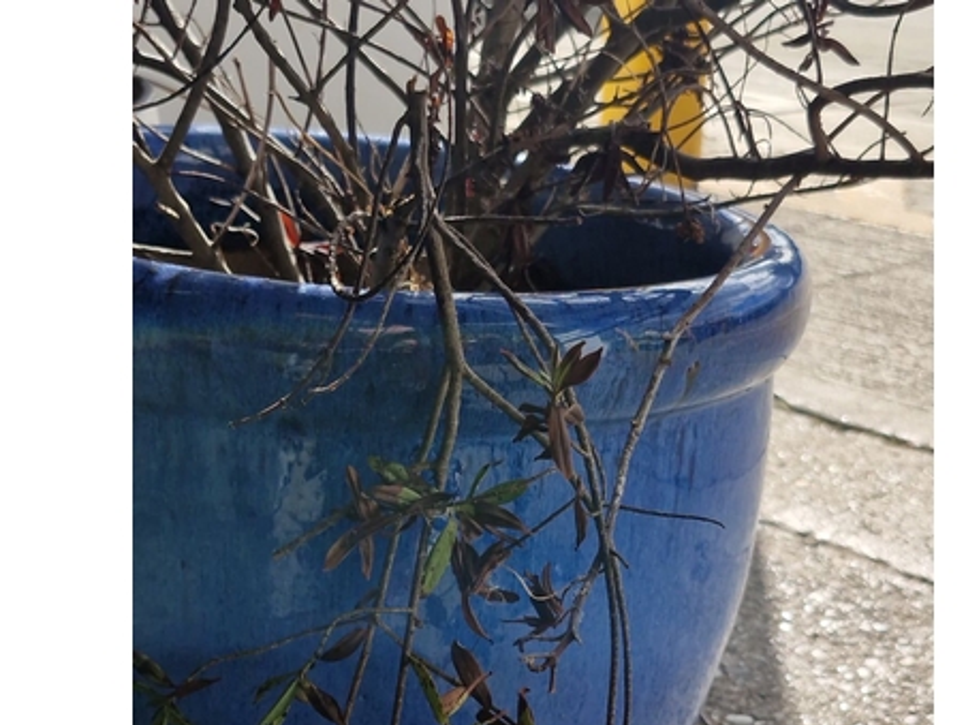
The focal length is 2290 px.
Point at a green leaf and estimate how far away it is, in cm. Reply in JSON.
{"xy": [439, 557], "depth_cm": 110.4}
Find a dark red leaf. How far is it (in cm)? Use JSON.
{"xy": [471, 674], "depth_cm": 114.6}
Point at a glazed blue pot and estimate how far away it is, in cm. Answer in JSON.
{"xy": [255, 599], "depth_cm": 132.3}
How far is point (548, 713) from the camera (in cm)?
140.2
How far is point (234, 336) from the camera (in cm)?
124.8
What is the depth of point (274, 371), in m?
1.252
